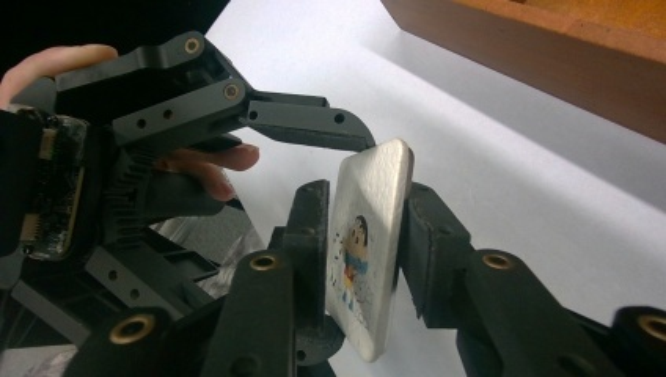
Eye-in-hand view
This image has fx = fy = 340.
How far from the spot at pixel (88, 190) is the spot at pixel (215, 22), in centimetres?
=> 41.4 centimetres
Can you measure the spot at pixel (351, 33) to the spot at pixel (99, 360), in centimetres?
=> 26.5 centimetres
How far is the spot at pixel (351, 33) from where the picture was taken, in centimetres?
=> 26.9 centimetres
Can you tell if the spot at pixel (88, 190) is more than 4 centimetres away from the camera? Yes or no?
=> yes
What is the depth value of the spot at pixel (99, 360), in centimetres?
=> 5.9 centimetres
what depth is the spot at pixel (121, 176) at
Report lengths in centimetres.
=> 9.7 centimetres
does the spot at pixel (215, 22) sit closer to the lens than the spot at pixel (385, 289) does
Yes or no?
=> no
